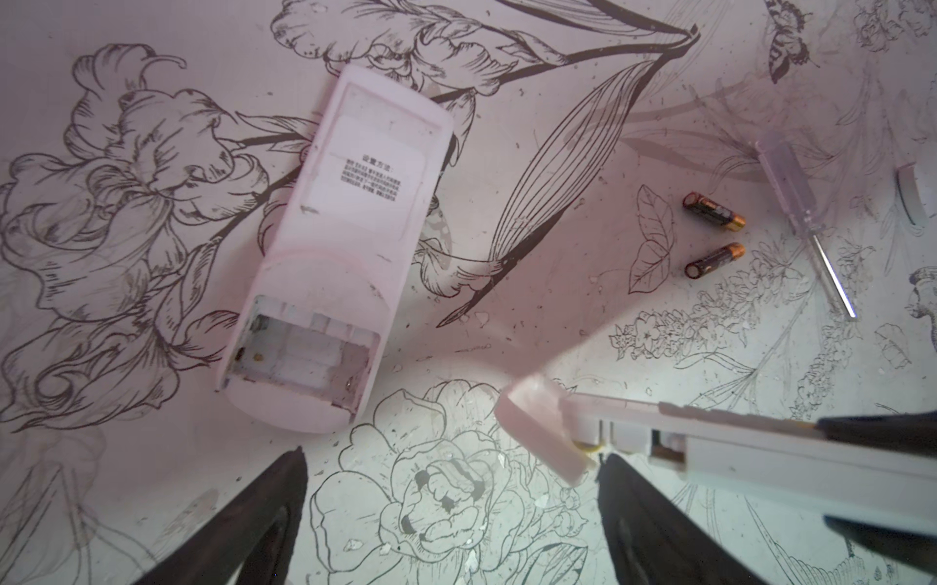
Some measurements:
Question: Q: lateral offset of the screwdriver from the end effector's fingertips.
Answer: 25.8 centimeters to the right, more or less.

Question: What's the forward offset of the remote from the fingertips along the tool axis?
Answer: 6.4 centimeters along the approach axis.

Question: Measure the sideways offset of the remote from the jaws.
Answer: Close to 4.9 centimeters to the left.

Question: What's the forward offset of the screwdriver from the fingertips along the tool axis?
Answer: 16.4 centimeters ahead.

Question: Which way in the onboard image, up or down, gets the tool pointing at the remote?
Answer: Up, in the camera frame.

